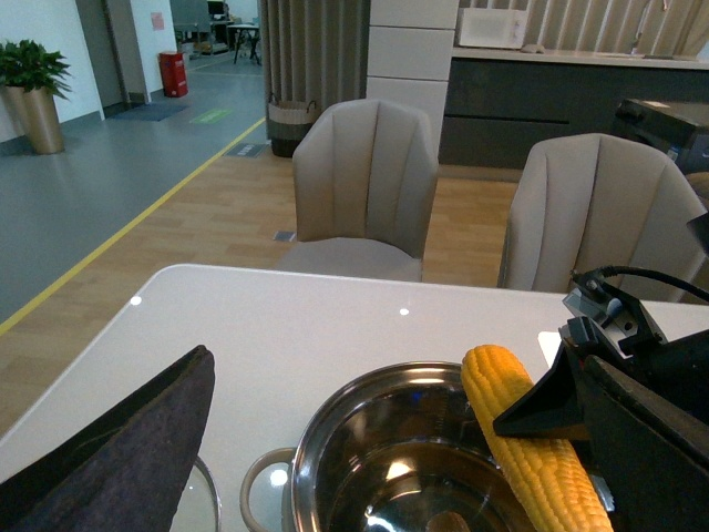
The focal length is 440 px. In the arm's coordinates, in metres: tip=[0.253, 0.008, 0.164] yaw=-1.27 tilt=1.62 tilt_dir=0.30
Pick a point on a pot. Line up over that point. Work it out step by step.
Pot: pixel (392, 454)
Where the gripper would land: below the image
Error right in the image ≈ 0.036 m
Error up in the image ≈ 0.204 m
Image right, in the arm's axes = (cos(yaw), sin(yaw)) = (cos(-1.27), sin(-1.27)) = (0.296, -0.955)
Image up, in the arm's axes = (-sin(yaw), cos(yaw)) = (0.955, 0.296)
Move = error right × image right + error up × image up = 0.036 × (0.296, -0.955) + 0.204 × (0.955, 0.296) = (0.205, 0.026) m
New position = tip + move = (0.253, 0.008) + (0.205, 0.026) = (0.458, 0.034) m
Length of the move = √(0.205² + 0.026²) = 0.207 m
Lined up before the move (within 0.02 m)? 0.207 ≥ 0.02, so no
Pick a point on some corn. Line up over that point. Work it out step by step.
Corn: pixel (545, 473)
Where the gripper would land: below the image
Error right in the image ≈ 0.101 m
Error up in the image ≈ 0.084 m
Image right, in the arm's axes = (cos(yaw), sin(yaw)) = (cos(-1.27), sin(-1.27)) = (0.296, -0.955)
Image up, in the arm's axes = (-sin(yaw), cos(yaw)) = (0.955, 0.296)
Move = error right × image right + error up × image up = 0.101 × (0.296, -0.955) + 0.084 × (0.955, 0.296) = (0.110, -0.072) m
New position = tip + move = (0.253, 0.008) + (0.110, -0.072) = (0.363, -0.064) m
Length of the move = √(0.110² + (-0.072)²) = 0.131 m
Lined up before the move (within 0.02 m)? 0.131 ≥ 0.02, so no
